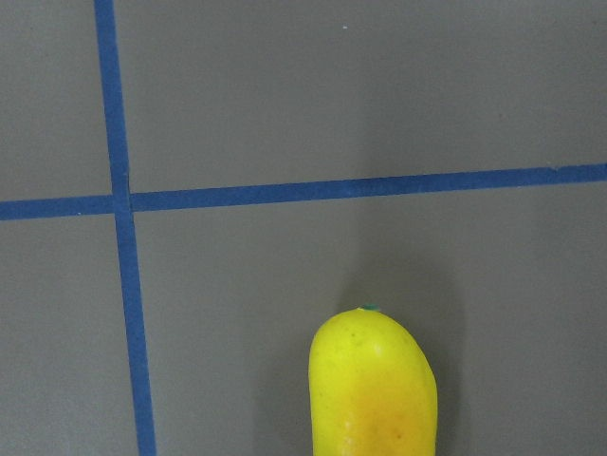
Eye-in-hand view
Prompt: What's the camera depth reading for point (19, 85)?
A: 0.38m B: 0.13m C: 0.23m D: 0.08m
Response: C

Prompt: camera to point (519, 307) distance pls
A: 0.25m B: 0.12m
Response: A

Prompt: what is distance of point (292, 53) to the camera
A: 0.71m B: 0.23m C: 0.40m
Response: B

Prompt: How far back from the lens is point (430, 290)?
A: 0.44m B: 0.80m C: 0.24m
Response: C

